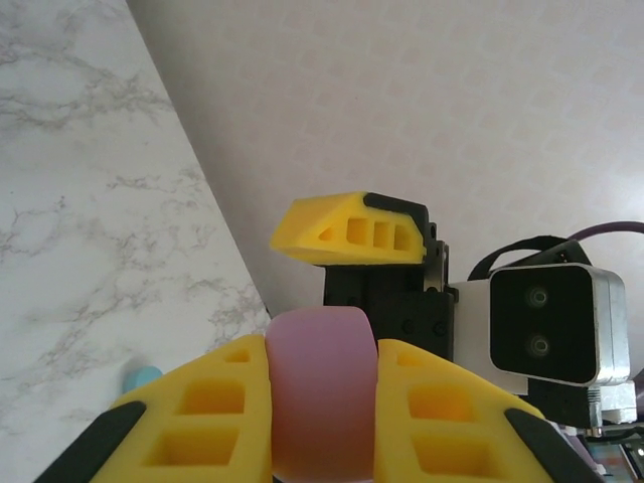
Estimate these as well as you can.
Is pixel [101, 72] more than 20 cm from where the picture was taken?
yes
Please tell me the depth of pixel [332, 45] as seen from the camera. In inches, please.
around 24.6 in
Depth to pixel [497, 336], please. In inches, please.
around 6.4 in
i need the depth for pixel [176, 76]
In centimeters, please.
around 72.8 cm
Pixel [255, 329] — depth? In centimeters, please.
around 67.3 cm
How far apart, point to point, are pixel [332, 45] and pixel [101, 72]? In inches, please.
around 13.5 in
